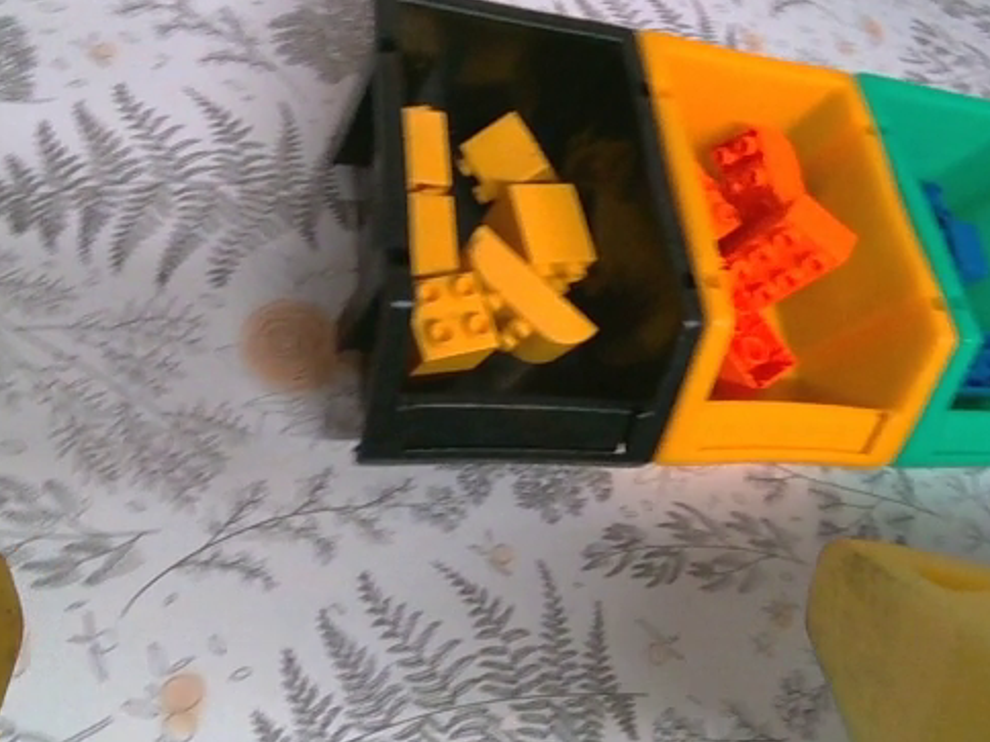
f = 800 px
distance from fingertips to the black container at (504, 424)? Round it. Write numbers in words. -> twenty centimetres
